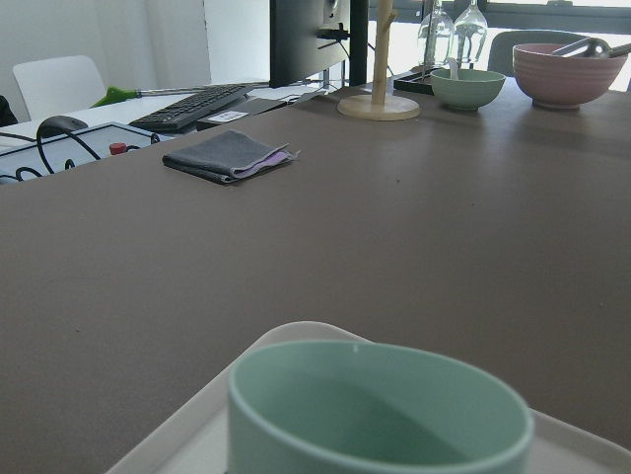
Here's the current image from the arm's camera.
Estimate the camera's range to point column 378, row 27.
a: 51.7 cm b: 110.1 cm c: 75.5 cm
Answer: c: 75.5 cm
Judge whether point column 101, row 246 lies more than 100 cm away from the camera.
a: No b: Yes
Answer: a: No
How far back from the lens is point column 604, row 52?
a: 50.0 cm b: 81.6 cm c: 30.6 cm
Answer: b: 81.6 cm
